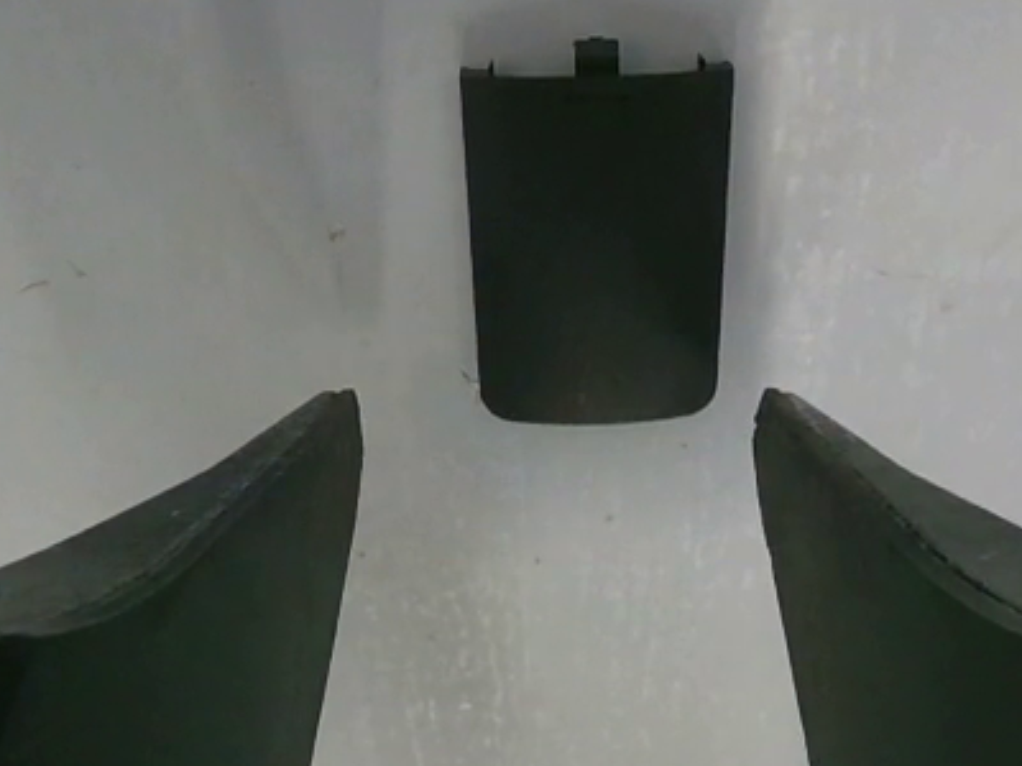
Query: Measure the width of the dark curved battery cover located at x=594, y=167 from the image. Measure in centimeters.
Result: 3.8 centimeters
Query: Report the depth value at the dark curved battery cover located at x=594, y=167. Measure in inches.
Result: 5.7 inches
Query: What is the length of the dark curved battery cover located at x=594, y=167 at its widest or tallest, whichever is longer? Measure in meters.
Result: 0.061 meters
